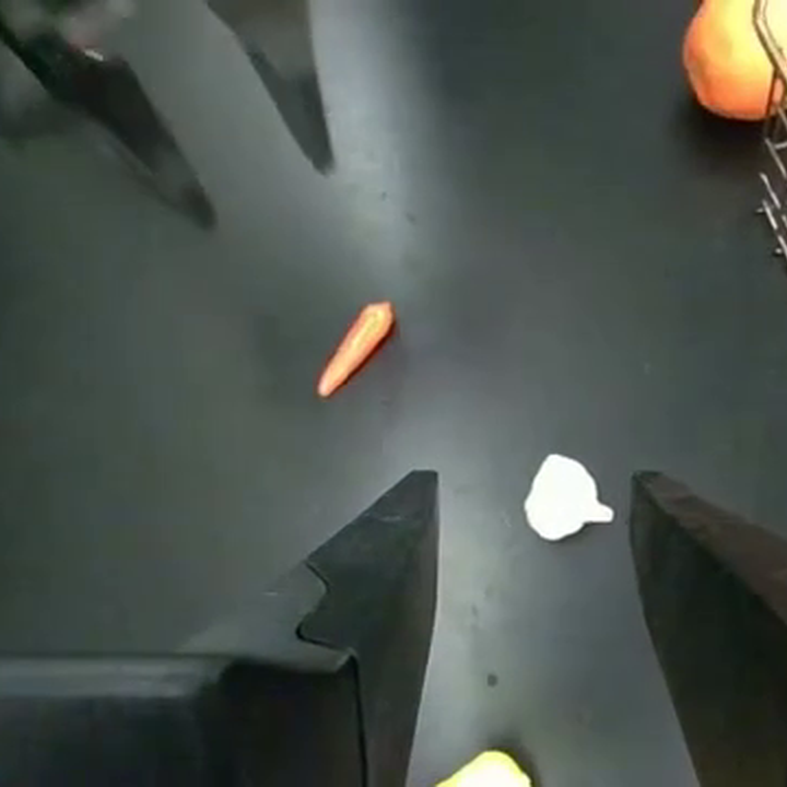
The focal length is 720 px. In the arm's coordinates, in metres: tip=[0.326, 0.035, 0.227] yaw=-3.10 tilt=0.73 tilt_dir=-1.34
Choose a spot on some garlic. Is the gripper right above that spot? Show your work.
Garlic: at (560, 497)
Spot straight below the gripper: (594, 605)
Offset right in the picture ≈ -0.011 m
Offset up in the picture ≈ 0.044 m
Picture right, in the arm's axes = (cos(yaw), sin(yaw)) = (cos(-3.10), sin(-3.10)) = (-0.999, -0.042)
Picture up, in the arm's axes = (-sin(yaw), cos(yaw)) = (0.042, -0.999)
Move = offset right · picture right + offset up · picture up = -0.011 · (-0.999, -0.042) + 0.044 · (0.042, -0.999) = (0.013, -0.043) m
Goal = tip + move = (0.326, 0.035) + (0.013, -0.043) = (0.339, -0.008) m
Length of the move = √(0.013² + (-0.043)²) = 0.045 m
Lined up (within 0.02 m)? 0.045 ≥ 0.02, so no
